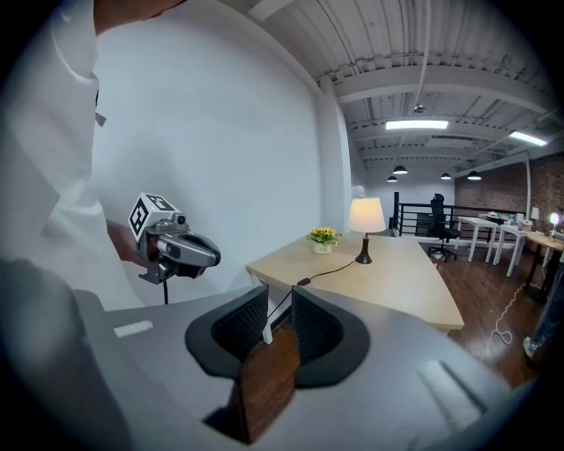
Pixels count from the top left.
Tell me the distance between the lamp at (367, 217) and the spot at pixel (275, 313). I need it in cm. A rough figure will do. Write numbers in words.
One hundred six centimetres
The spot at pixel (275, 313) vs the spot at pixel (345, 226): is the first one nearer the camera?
Yes
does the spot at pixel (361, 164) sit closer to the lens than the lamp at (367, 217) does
No
